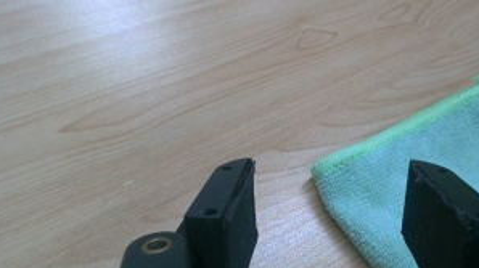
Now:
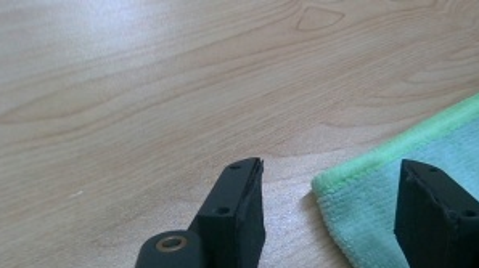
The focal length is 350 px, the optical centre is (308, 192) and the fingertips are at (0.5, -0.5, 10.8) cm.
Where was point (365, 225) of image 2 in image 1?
[355, 201]
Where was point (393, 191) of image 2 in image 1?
[376, 175]
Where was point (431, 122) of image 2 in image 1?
[409, 119]
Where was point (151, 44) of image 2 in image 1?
[180, 65]
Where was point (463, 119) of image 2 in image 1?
[437, 116]
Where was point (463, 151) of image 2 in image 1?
[437, 142]
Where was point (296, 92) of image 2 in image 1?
[297, 99]
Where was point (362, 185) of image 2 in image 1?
[351, 170]
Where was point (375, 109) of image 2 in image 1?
[364, 111]
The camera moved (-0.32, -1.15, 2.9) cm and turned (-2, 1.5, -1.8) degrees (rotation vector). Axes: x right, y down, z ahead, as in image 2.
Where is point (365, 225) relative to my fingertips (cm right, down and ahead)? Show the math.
Same point in image 1: (355, 201)
Lens distortion: small
With the camera's turn undone = (355, 201) rotated by (2, -1.5, 1.8) degrees = (346, 190)
Disparity in y = 190 - 225 = -35 px
Pixels from centre = 190 - 192 = -2 px
Depth = (focal length * move down - pixels from centre * move ahead) / disparity = (350 * (-1.15) - (-2) * 2.9) / (-35) = (-402.5 - (-5.8)) / (-35) = -396.7 / (-35) = 11.3 cm
Right of the camera = (x - centre x) * depth / focal length = (365 - 308) * 11.3 / 350 = 1.8 cm
Down from the camera = (y - centre y) * depth / focal length = (225 - 192) * 11.3 / 350 = 1.1 cm
From the fingertips = (right, down, depth) - fingertips = (1.8, 1.1, 11.3) - (0.5, -0.5, 10.8) = (1.3, 1.6, 0.5) cm
Between the fingers? maybe
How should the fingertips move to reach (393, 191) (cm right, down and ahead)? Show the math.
Same point in image 1: (376, 175)
Lens distortion: small
With the camera's turn undone = (376, 175) rotated by (2, -1.5, 1.8) degrees = (367, 165)
Disparity in x = 367 - 393 = -26 px
Pixels from centre = 367 - 308 = 59 px
Depth = (focal length * move right - pixels from centre * move ahead) / disparity = (350 * (-0.32) - 59 * 2.9) / (-26) = (-112 - 171.1) / (-26) = -283.1 / (-26) = 10.9 cm
Right of the camera = (x - centre x) * depth / focal length = (393 - 308) * 10.9 / 350 = 2.6 cm
Down from the camera = (y - centre y) * depth / focal length = (191 - 192) * 10.9 / 350 = 0.0 cm
From the fingertips = (right, down, depth) - fingertips = (2.6, 0.0, 10.9) - (0.5, -0.5, 10.8) = (2.1, 0.5, 0.1) cm
Between the fingers? maybe
